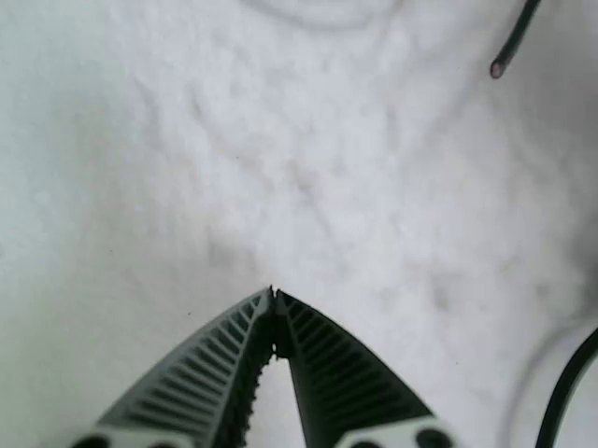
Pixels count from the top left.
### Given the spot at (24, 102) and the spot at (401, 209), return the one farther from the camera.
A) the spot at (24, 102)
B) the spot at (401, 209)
A) the spot at (24, 102)

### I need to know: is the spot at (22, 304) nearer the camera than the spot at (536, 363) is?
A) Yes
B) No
B) No

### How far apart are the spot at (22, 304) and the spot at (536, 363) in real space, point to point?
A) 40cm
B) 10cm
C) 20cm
C) 20cm

